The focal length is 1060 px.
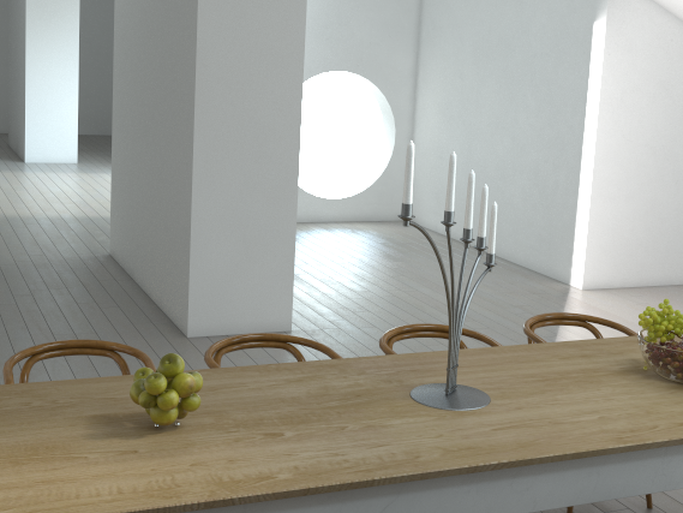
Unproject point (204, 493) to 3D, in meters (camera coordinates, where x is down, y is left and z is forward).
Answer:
(0.59, 0.34, 2.69)

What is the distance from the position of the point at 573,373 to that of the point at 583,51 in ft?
17.8

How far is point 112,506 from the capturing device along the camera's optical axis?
2.60m

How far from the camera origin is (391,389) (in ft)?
11.6

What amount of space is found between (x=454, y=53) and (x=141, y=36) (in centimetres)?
385

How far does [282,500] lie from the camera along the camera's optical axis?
277 centimetres

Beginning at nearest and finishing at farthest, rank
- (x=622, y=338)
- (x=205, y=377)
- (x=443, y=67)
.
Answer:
(x=205, y=377) → (x=622, y=338) → (x=443, y=67)

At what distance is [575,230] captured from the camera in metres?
8.88

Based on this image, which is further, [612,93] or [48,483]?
[612,93]

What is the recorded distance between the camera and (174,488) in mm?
2711

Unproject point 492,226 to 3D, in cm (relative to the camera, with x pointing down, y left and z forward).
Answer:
(-10, -52, 364)

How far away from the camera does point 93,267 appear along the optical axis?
8.74 metres

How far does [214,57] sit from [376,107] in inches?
771

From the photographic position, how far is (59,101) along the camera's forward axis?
15.0 m

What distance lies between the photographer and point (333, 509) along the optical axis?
284 cm

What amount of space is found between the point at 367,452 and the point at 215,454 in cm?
42

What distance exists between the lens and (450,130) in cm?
1086

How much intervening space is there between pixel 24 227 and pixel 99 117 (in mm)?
9332

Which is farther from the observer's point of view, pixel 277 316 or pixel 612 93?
pixel 612 93

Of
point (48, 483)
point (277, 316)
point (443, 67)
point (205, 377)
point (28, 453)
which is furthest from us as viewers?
point (443, 67)

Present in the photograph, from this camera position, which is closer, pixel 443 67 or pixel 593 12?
pixel 593 12

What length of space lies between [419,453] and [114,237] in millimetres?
6465

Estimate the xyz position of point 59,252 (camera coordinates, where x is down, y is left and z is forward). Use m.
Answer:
(-0.04, 2.40, 9.22)
